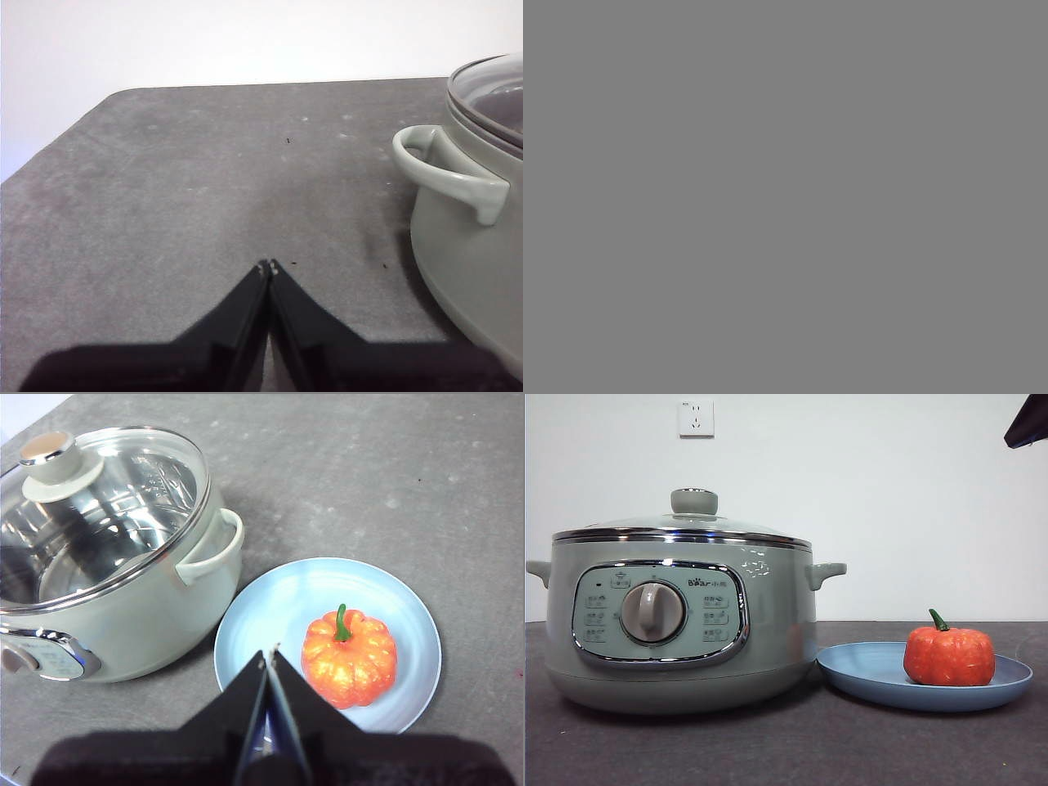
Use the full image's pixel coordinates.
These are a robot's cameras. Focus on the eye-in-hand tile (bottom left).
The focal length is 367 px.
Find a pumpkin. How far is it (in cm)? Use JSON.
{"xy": [350, 659], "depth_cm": 28.4}
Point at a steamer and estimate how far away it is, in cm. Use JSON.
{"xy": [147, 597], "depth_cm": 28.1}
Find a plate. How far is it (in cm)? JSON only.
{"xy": [269, 597], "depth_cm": 39.3}
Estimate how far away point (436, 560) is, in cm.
39.8
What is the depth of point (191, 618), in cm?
32.4
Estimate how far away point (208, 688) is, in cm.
34.9
